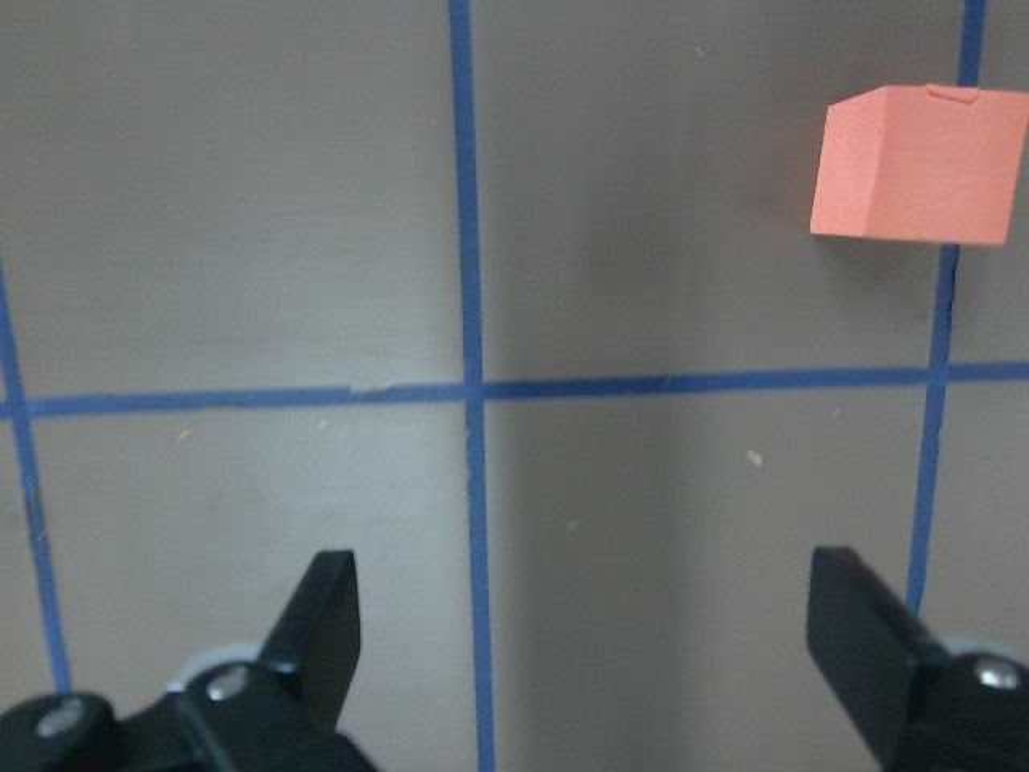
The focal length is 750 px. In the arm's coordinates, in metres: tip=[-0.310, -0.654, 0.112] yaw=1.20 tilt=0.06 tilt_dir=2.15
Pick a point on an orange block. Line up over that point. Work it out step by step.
Orange block: at (920, 160)
Going straight down, the gripper lands at: (544, 390)
Offset right in the image ≈ 0.151 m
Offset up in the image ≈ 0.103 m
Image right, in the arm's axes = (cos(yaw), sin(yaw)) = (cos(1.20), sin(1.20)) = (0.362, 0.932)
Image up, in the arm's axes = (-sin(yaw), cos(yaw)) = (-0.932, 0.362)
Move = offset right × image right + offset up × image up = 0.151 × (0.362, 0.932) + 0.103 × (-0.932, 0.362) = (-0.041, 0.178) m
Goal = tip + move = (-0.310, -0.654) + (-0.041, 0.178) = (-0.351, -0.476) m
Distance to move = √((-0.041)² + 0.178²) = 0.183 m
Already lined up (within 0.02 m)? 0.183 ≥ 0.02, so no
